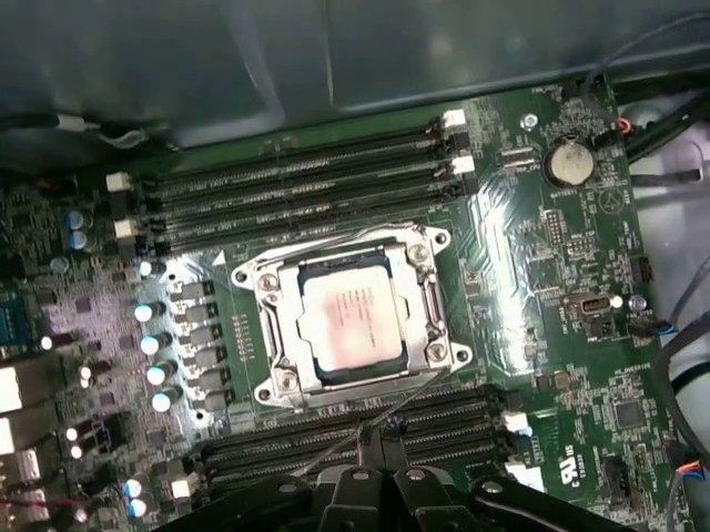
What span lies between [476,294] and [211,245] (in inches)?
5.01

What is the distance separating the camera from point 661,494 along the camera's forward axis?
0.21m

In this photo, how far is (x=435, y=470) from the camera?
114 mm

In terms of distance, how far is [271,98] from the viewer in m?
0.17

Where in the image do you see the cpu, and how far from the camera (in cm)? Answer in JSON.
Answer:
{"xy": [353, 321], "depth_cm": 20.0}

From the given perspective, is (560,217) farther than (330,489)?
Yes

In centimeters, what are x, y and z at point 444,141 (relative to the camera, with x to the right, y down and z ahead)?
(4.1, -5.9, 19.8)

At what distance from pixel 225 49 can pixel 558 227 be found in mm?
165

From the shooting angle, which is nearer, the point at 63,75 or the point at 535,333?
the point at 63,75

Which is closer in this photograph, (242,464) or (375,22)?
(375,22)

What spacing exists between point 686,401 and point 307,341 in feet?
0.65

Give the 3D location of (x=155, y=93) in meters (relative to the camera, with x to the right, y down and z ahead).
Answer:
(-0.070, -0.063, 0.155)

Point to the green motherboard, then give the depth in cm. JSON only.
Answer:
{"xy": [555, 300], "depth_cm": 21.1}

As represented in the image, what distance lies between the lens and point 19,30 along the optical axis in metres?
0.11

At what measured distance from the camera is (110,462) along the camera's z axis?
0.21 meters

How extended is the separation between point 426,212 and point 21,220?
0.19 metres

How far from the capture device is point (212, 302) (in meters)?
0.21

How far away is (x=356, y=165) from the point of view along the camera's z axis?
20.4 centimetres

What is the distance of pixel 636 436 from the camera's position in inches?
8.35
